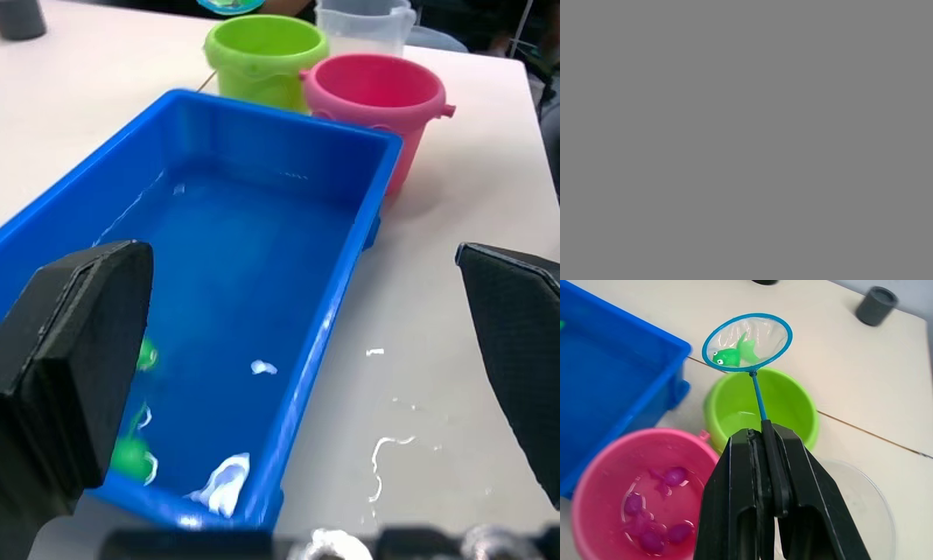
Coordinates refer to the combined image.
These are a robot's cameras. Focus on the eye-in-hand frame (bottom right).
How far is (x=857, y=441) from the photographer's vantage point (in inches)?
12.63

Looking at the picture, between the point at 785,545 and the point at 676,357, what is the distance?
9.69 inches

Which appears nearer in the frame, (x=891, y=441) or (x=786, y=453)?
(x=786, y=453)

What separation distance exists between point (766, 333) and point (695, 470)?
14.6 centimetres

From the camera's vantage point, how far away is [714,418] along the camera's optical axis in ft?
0.75

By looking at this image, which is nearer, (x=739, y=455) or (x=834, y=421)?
(x=739, y=455)

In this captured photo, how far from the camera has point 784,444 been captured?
0.07 m

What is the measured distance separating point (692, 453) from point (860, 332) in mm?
432

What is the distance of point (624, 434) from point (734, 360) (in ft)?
0.39

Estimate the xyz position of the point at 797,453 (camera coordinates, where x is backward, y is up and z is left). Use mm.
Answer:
(-68, -10, -15)

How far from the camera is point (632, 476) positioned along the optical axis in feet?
0.71

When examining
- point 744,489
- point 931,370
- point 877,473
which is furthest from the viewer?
point 931,370

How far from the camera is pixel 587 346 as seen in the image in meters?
0.29

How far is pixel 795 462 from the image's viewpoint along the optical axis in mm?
65

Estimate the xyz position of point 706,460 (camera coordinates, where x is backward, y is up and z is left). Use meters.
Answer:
(-0.197, -0.036, 0.035)

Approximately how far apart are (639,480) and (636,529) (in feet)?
0.15

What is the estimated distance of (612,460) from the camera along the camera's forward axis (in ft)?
0.58

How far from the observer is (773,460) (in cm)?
6.7

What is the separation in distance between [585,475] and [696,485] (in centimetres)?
10.4

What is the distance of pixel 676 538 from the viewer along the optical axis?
0.21m

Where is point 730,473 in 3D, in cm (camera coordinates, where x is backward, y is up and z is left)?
(-6.3, -1.5, 0.4)

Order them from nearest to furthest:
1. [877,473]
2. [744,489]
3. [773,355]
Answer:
1. [744,489]
2. [773,355]
3. [877,473]

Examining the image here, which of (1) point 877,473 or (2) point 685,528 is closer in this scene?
(2) point 685,528
